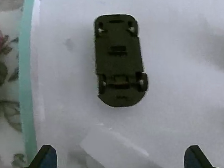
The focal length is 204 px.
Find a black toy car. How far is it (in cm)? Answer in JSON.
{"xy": [118, 61], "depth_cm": 14.5}
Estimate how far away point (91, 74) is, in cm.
16.8
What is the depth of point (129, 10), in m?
0.19
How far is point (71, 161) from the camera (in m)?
0.15
